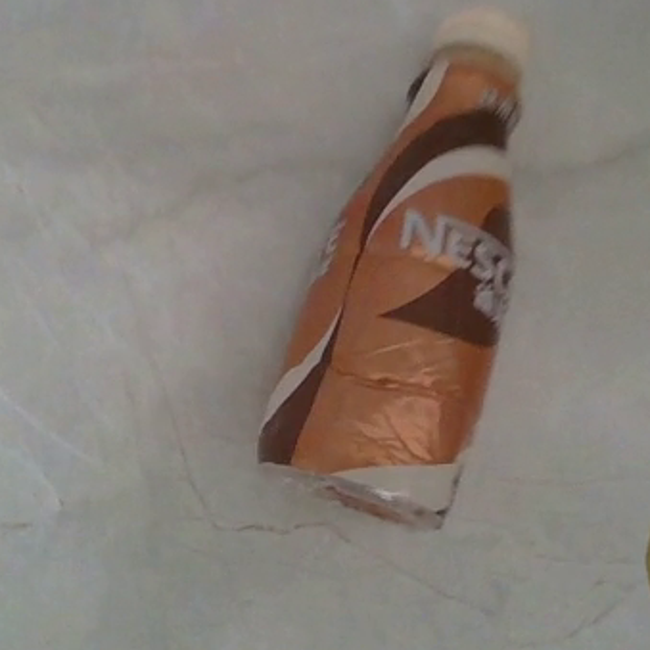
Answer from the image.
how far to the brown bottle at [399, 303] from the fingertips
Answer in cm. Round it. The straight-line distance between the gripper tips and the brown bottle at [399, 303] is 11 cm.
